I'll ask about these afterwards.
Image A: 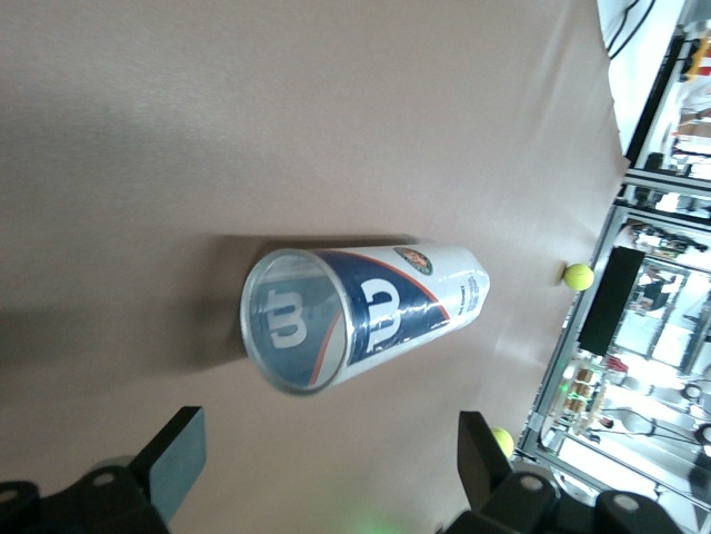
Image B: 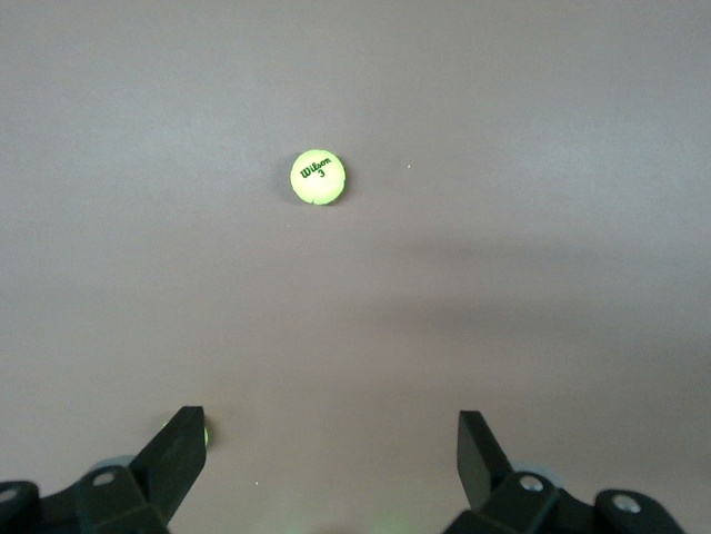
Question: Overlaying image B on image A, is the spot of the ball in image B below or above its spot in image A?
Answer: Above

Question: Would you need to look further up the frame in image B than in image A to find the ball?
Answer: Yes

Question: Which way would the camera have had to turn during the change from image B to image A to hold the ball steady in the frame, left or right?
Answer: Right

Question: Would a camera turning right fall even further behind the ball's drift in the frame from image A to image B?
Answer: Yes

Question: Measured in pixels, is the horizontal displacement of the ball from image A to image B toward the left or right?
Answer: Left

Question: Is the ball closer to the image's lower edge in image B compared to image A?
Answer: No

